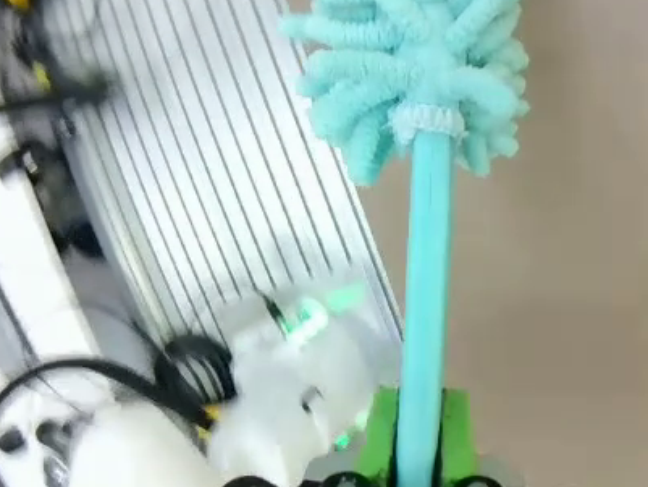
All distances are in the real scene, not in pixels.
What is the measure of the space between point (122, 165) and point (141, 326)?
0.251 m

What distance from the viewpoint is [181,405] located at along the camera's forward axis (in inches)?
33.87

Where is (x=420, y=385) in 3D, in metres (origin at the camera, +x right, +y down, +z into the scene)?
(0.022, 0.033, 0.130)

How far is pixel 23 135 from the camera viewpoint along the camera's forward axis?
77.1 cm

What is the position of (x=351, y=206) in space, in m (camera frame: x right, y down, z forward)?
(0.032, -0.044, 0.687)

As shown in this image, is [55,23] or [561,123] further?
[55,23]

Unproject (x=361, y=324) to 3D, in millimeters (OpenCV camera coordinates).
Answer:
(45, 99, 711)

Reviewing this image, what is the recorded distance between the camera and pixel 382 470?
0.121 metres

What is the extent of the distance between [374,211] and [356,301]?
21.4 cm

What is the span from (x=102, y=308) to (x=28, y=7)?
48.6 cm

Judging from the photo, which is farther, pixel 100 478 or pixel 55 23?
pixel 55 23

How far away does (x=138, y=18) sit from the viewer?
730 millimetres

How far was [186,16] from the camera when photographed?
0.700m

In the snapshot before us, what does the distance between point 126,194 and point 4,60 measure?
31.9cm

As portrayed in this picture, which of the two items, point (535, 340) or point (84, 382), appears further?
point (84, 382)

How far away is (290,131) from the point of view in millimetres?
690

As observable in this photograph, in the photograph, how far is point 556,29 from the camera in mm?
409

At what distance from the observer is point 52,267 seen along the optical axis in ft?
2.628

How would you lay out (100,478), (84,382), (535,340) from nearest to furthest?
(100,478), (535,340), (84,382)

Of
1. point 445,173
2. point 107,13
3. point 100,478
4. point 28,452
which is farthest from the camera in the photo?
point 28,452

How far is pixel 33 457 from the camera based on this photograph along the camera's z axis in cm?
99.3

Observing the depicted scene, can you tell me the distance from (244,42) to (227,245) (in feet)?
0.865

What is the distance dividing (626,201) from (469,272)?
15.0 centimetres
